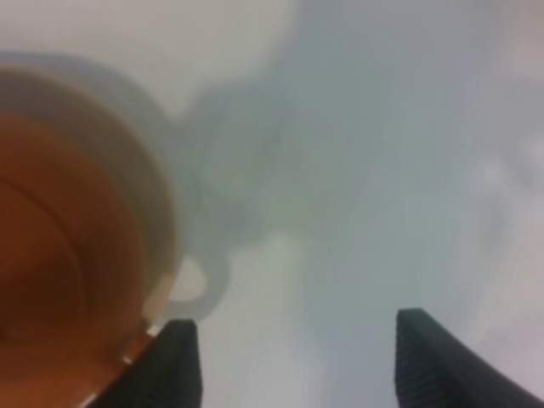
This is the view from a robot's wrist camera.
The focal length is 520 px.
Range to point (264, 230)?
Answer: approximately 19.9cm
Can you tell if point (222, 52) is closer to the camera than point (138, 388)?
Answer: no
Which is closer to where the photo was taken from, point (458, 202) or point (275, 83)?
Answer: point (275, 83)
